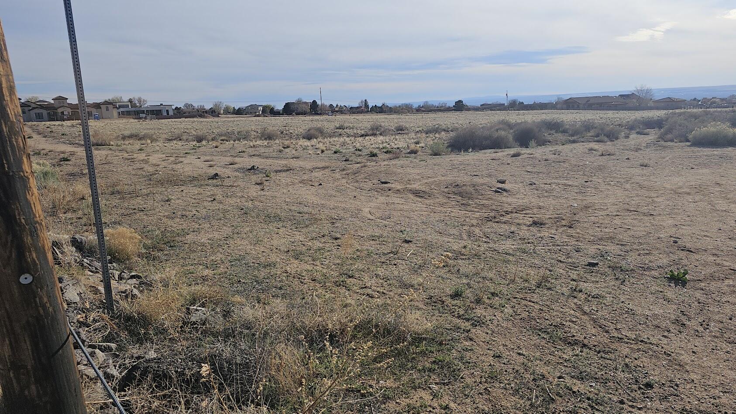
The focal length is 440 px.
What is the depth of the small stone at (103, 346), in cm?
410.5
